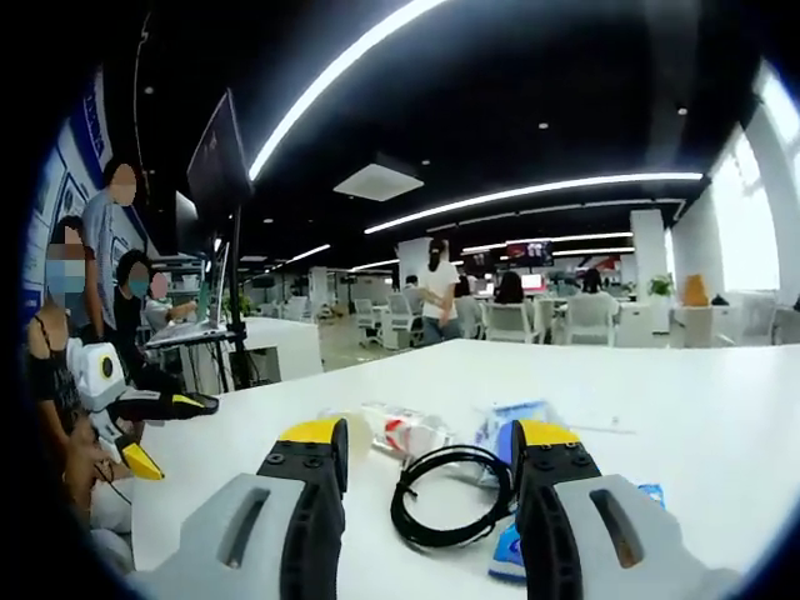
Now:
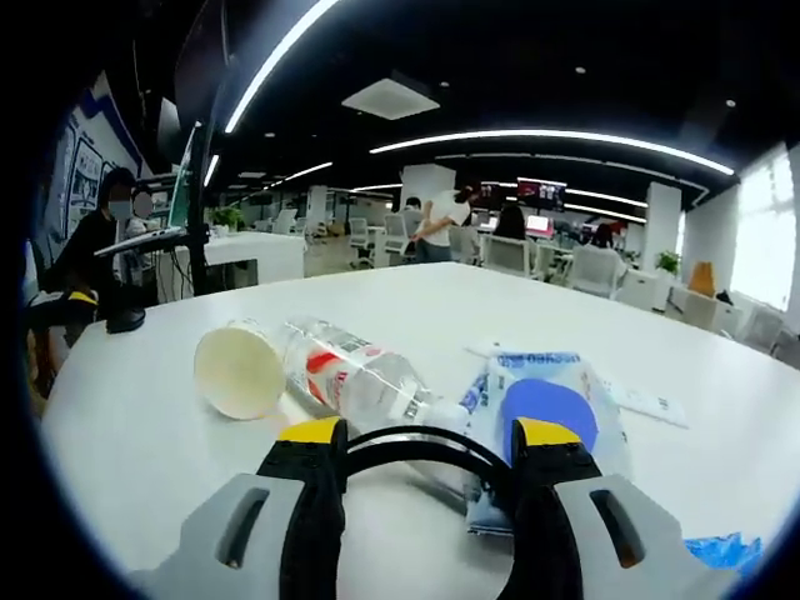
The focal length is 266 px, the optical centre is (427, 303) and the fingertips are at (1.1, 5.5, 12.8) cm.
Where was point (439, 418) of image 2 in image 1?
[461, 441]
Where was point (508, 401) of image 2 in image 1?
[501, 433]
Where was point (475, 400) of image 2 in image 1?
[481, 436]
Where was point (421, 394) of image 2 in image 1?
[450, 433]
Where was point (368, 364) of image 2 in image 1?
[420, 422]
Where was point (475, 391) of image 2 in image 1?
[481, 432]
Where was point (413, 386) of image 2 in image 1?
[444, 430]
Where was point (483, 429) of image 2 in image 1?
[486, 447]
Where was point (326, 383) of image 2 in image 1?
[399, 436]
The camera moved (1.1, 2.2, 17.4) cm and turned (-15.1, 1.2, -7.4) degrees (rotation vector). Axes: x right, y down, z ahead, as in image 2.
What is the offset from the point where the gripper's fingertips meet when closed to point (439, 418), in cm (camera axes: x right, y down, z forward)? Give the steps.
Same point in image 1: (461, 441)
Lens distortion: too large to triangulate
Estimated depth: about 14.5 cm
Right of the camera: about 0.7 cm
Down from the camera: about 6.7 cm
From the fingertips = (right, down, depth) - fingertips = (0.7, 6.7, 14.5) - (1.1, 5.5, 12.8) = (-0.4, 1.2, 1.7) cm
Is that point where the fingertips would close? no
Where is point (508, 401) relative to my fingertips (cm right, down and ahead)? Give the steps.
Same point in image 1: (501, 433)
Lens distortion: too large to triangulate
Estimated depth: about 20.7 cm
Right of the camera: about 6.8 cm
Down from the camera: about 8.3 cm
From the fingertips = (right, down, depth) - fingertips = (6.8, 8.3, 20.7) - (1.1, 5.5, 12.8) = (5.7, 2.8, 7.9) cm
Is that point where the fingertips would close? no
